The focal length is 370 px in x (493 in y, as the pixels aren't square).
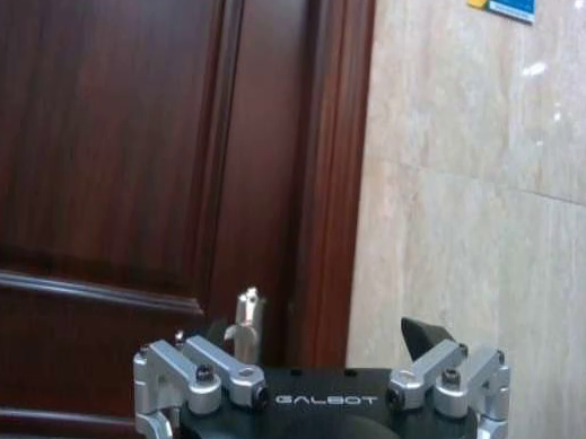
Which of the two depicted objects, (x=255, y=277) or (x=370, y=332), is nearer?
(x=370, y=332)

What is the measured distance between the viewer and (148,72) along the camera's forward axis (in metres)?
0.552

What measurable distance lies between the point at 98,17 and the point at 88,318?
0.331 meters

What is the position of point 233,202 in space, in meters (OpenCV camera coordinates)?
(-0.091, -0.020, 0.565)

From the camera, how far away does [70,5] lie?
53.6 centimetres

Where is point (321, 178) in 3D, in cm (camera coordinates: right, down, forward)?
(3.8, -4.1, 48.3)

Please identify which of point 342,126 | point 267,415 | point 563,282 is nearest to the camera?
point 267,415

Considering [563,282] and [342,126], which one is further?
[563,282]

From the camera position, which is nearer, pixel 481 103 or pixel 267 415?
pixel 267 415

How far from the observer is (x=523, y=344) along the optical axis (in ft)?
1.738

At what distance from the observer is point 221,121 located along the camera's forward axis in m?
0.569

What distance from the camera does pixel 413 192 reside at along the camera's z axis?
0.513 meters

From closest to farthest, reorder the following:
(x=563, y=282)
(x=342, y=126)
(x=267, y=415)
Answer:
1. (x=267, y=415)
2. (x=342, y=126)
3. (x=563, y=282)

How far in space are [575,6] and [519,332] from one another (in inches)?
16.07

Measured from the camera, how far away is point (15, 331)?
0.501 meters

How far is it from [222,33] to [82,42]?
205mm

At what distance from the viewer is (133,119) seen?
0.545 metres

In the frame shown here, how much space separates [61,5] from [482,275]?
68.1 cm

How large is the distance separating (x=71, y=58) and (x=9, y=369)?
1.096ft

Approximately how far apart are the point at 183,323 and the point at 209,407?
442 millimetres

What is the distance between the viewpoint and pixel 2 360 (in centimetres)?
49.6

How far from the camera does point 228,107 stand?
0.571 meters

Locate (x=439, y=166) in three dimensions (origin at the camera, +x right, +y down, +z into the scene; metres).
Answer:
(0.212, -0.058, 0.522)
